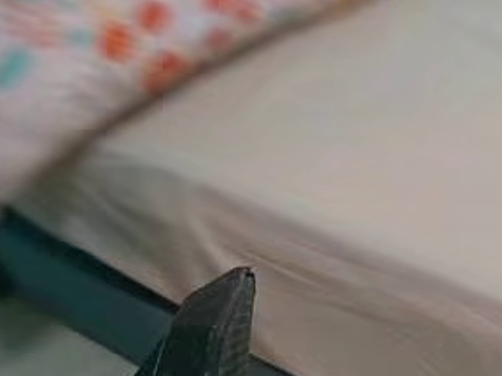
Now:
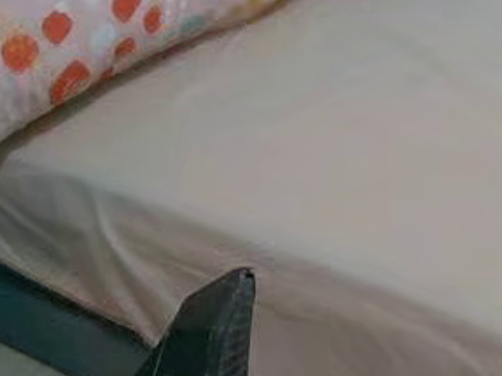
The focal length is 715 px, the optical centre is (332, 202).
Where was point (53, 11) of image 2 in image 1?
[148, 0]
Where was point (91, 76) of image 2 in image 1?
[183, 66]
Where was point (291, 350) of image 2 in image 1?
[378, 353]
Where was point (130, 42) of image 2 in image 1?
[221, 33]
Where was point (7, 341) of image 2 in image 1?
[79, 328]
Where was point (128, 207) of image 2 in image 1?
[218, 200]
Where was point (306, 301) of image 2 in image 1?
[400, 304]
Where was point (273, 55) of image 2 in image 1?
[361, 49]
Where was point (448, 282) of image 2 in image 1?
out of view
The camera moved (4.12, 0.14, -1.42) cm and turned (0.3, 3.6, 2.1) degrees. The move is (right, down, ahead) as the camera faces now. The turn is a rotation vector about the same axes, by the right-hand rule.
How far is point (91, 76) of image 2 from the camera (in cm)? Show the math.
In image 1: (183, 66)
Lens distortion: small
Corrected for the turn = (183, 66) rotated by (-0.3, -3.6, -2.1) degrees = (131, 74)
Disparity in x = 131 - 91 = 40 px
Pixels from centre = 131 - 332 = -201 px
Depth = (focal length * move right - pixels from centre * move ahead) / disparity = (715 * 4.12 - (-201) * (-1.42)) / 40 = (2945.8 - 285.42) / 40 = 2660.38 / 40 = 66.5 cm
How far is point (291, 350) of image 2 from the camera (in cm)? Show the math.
In image 1: (378, 353)
Lens distortion: small
Corrected for the turn = (378, 353) rotated by (-0.3, -3.6, -2.1) degrees = (339, 356)
Disparity in x = 339 - 291 = 48 px
Pixels from centre = 339 - 332 = 7 px
Depth = (focal length * move right - pixels from centre * move ahead) / disparity = (715 * 4.12 - 7 * (-1.42)) / 48 = (2945.8 - (-9.94)) / 48 = 2955.74 / 48 = 61.6 cm
